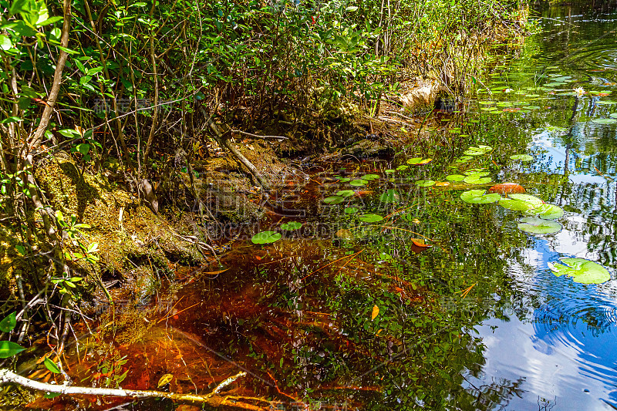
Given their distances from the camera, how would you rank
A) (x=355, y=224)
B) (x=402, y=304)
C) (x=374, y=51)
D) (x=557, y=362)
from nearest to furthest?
(x=557, y=362), (x=402, y=304), (x=355, y=224), (x=374, y=51)

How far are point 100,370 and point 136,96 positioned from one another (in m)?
1.32

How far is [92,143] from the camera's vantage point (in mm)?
1841

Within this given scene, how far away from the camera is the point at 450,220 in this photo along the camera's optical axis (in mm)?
2428

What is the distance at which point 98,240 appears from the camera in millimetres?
1935

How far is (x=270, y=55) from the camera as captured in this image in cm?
307

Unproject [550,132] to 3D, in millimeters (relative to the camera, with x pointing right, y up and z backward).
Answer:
(2363, 716, -3797)

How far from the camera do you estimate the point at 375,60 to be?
132 inches

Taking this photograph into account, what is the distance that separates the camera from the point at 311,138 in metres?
3.82

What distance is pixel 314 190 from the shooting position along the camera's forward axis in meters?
3.10

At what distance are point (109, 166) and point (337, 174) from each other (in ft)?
5.99

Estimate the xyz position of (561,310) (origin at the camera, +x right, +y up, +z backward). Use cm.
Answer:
(105, -44, -162)

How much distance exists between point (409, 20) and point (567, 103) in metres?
2.15

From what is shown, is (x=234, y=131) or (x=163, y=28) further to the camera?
(x=234, y=131)

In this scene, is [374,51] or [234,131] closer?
[234,131]

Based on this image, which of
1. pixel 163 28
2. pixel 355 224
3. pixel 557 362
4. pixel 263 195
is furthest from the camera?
pixel 263 195

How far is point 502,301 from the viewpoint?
171 cm

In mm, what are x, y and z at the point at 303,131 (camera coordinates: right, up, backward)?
(-49, 719, -3771)

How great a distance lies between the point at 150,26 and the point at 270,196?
154 cm

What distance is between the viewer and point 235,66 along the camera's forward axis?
290cm

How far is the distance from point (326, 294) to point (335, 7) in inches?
84.0

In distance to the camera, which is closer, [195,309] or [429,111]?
[195,309]

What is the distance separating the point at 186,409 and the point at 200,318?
19.1 inches
